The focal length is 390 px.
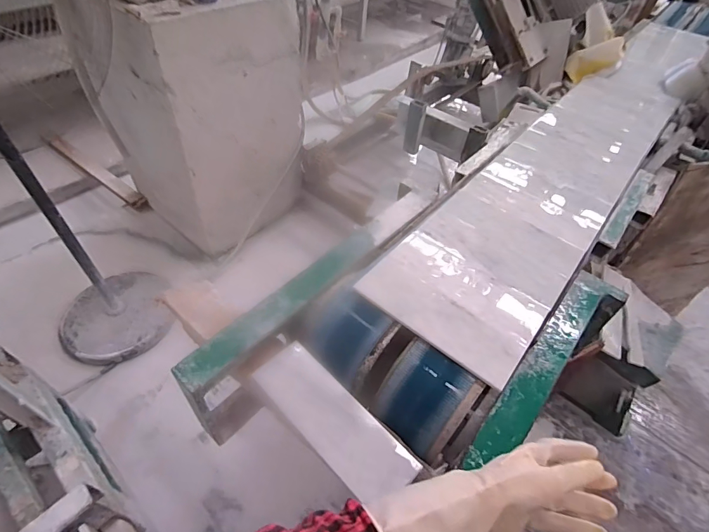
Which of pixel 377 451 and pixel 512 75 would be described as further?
pixel 512 75

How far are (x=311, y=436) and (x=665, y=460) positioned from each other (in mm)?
1297

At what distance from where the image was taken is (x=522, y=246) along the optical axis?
32.73 inches

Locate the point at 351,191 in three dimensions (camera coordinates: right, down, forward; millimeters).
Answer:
(-13, -346, 1833)

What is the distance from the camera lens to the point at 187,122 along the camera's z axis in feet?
4.186

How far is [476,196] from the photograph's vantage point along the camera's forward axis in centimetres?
91.8

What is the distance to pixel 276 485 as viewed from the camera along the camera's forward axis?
3.995 ft

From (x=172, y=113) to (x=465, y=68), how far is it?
76.36 inches

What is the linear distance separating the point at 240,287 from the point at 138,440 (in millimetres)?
736

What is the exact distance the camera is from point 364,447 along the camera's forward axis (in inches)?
24.66

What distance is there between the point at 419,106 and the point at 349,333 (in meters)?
1.107

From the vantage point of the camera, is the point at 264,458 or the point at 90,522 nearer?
the point at 90,522

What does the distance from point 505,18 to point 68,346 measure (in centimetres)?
190.2

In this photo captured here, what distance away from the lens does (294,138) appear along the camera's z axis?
167.3 cm

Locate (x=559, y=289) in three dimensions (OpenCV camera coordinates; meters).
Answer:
(0.393, 0.044, 0.757)

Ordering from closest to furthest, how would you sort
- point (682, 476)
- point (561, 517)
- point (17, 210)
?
point (561, 517), point (682, 476), point (17, 210)

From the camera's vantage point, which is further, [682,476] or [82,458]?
[682,476]

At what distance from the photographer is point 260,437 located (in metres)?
1.276

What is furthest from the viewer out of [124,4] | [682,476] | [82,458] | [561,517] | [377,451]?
[682,476]

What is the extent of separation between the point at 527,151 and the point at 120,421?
1464mm

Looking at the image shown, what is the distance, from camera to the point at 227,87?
1323 millimetres

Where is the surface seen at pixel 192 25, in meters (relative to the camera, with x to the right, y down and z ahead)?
(-0.456, -0.678, 1.111)

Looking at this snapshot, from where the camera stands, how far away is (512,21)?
1382 mm
